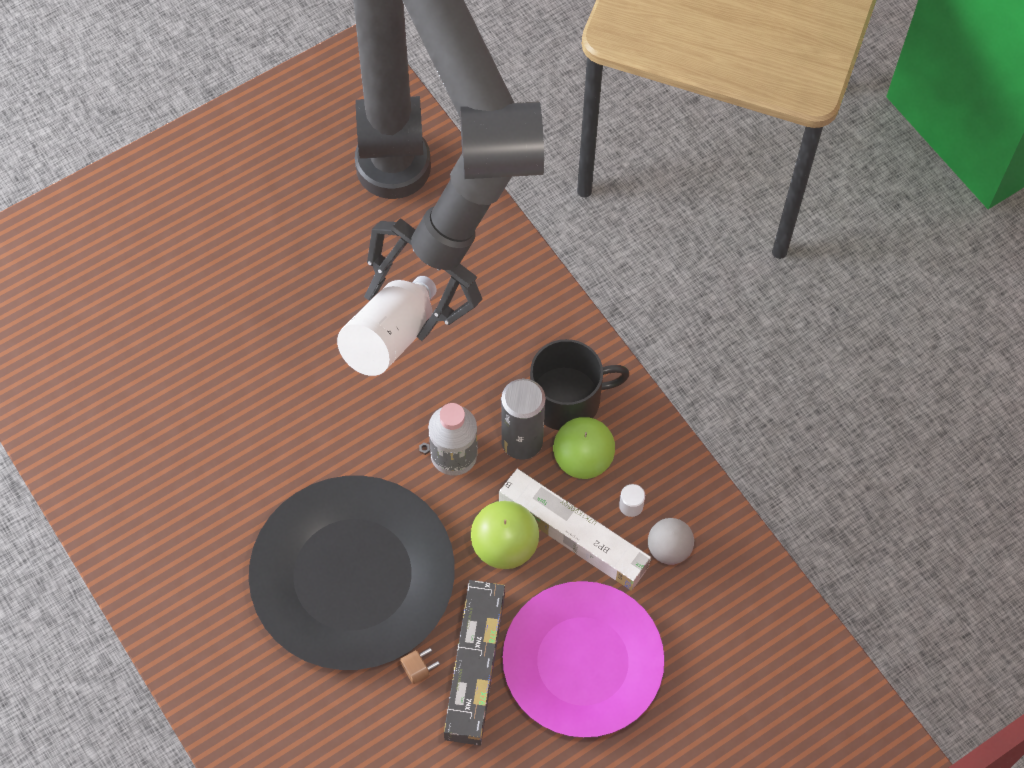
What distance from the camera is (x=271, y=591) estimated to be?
7.403ft

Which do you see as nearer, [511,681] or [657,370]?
[511,681]

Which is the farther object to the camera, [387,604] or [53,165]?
[53,165]

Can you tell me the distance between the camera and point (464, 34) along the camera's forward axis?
1.956 metres

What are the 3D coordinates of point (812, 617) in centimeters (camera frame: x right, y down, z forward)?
(36.7, 28.5, 226.0)

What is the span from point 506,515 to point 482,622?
131 millimetres

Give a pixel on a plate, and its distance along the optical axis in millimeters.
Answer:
[351,572], 2276 millimeters

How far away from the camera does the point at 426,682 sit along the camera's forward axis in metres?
2.221

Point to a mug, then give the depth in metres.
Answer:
[571, 380], 2.392 metres

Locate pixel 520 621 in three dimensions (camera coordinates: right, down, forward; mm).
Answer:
(10, 287, 2239)

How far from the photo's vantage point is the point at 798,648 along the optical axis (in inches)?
88.31

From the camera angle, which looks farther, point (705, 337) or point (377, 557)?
point (705, 337)

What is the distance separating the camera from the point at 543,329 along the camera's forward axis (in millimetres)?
2429

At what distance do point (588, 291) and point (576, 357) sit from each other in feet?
3.327

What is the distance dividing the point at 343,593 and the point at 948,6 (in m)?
1.632

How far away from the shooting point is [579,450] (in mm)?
2281

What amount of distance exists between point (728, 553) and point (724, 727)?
220 millimetres

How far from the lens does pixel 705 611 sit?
226.2 centimetres

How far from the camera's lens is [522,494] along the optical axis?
2287 millimetres
